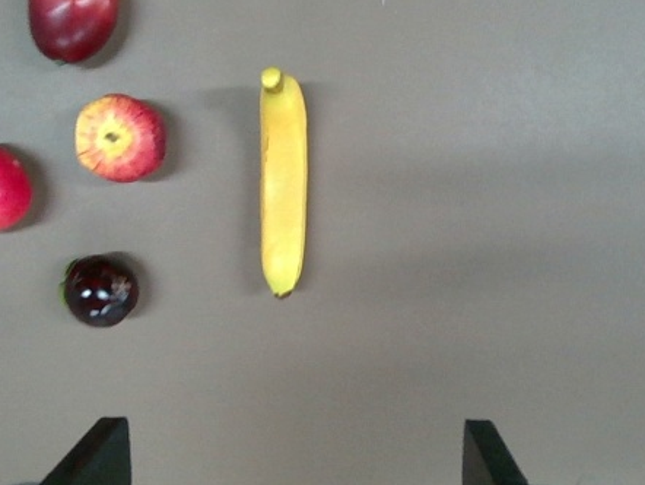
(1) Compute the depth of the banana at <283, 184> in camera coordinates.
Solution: Maybe 46.5 centimeters.
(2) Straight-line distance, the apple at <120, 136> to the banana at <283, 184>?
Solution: About 13.1 centimeters apart.
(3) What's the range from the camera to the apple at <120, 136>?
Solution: Its depth is about 43.1 centimeters.
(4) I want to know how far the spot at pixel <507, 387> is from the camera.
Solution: About 56.9 centimeters from the camera.
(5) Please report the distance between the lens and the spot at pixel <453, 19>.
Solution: Roughly 50.6 centimeters from the viewpoint.
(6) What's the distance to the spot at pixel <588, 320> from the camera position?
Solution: About 56.6 centimeters from the camera.
